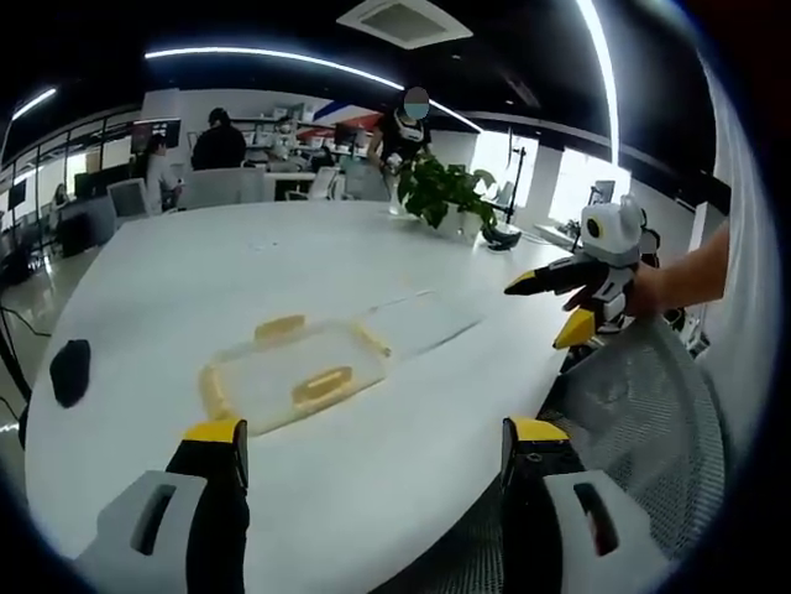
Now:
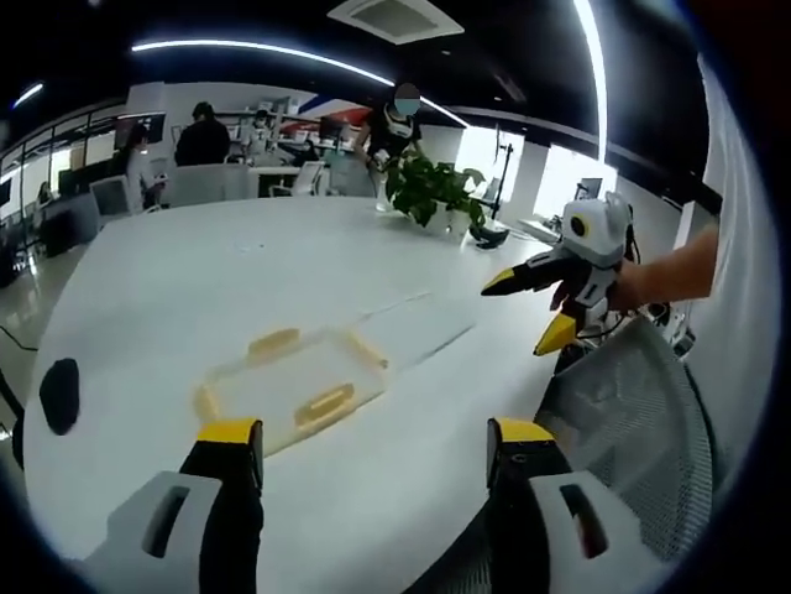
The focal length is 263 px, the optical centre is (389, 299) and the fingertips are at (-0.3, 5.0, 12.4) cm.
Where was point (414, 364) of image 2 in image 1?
[417, 354]
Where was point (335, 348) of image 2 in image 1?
[340, 337]
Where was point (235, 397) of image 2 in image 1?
[238, 378]
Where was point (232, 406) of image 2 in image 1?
[235, 387]
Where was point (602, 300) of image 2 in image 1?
[620, 295]
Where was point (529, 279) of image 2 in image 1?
[549, 280]
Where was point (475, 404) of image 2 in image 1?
[485, 396]
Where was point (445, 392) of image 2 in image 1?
[450, 382]
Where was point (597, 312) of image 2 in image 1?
[615, 307]
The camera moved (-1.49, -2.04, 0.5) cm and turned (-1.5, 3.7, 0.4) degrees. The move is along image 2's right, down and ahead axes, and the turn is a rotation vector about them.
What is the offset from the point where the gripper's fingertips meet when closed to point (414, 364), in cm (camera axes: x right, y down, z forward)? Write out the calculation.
Match in image 1: (417, 354)
Lens distortion: small
With the camera's turn undone = (417, 354) rotated by (1.5, -3.7, -0.4) degrees = (400, 346)
Disparity in y = 346 - 364 = -18 px
Pixels from centre = 346 - 299 = 47 px
Depth = (focal length · move down - pixels from centre · move ahead) / disparity = (263 · (-2.04) - 47 · 0.5) / (-18) = (-536.52 - 23.5) / (-18) = -560.02 / (-18) = 31.1 cm
Right of the camera ≈ 3.1 cm
Down from the camera ≈ 7.9 cm
From the fingertips = (right, down, depth) - fingertips = (3.1, 7.9, 31.1) - (-0.3, 5.0, 12.4) = (3.4, 2.9, 18.7) cm
Would closing now pinch that exact spot? no
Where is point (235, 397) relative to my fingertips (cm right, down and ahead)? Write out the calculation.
Match in image 1: (238, 378)
Lens distortion: too large to triangulate
Depth ≈ 21.0 cm
Right of the camera ≈ -14.9 cm
Down from the camera ≈ 9.5 cm
From the fingertips = (right, down, depth) - fingertips = (-14.9, 9.5, 21.0) - (-0.3, 5.0, 12.4) = (-14.6, 4.5, 8.6) cm
Would closing now pinch that exact spot? no
